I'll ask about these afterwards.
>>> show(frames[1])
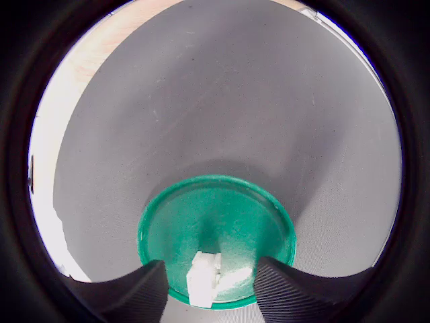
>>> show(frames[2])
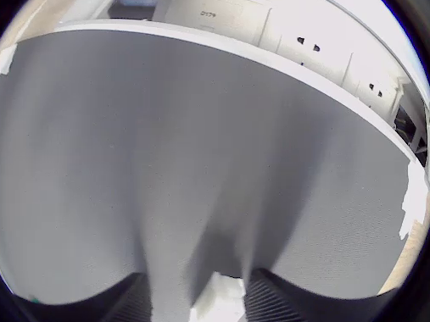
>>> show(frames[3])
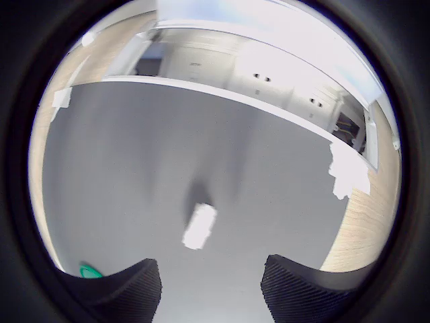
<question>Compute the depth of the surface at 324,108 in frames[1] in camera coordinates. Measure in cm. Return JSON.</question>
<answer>{"result_cm": 8.7}</answer>
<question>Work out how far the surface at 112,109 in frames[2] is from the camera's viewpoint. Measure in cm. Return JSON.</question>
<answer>{"result_cm": 7.9}</answer>
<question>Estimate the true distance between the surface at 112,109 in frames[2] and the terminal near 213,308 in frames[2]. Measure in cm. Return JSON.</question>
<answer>{"result_cm": 7.7}</answer>
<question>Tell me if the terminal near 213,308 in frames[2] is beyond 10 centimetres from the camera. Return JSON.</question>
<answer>{"result": false}</answer>
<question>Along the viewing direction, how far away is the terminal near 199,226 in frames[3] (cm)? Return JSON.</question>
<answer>{"result_cm": 10.9}</answer>
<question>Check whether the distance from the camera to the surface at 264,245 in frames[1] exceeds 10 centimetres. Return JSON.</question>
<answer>{"result": false}</answer>
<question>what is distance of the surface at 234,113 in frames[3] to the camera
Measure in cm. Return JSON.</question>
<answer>{"result_cm": 13.0}</answer>
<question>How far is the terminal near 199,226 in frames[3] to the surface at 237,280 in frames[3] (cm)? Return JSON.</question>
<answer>{"result_cm": 6.5}</answer>
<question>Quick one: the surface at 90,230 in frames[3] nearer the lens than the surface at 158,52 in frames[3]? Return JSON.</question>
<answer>{"result": true}</answer>
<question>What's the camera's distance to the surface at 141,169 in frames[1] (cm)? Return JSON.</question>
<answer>{"result_cm": 9.6}</answer>
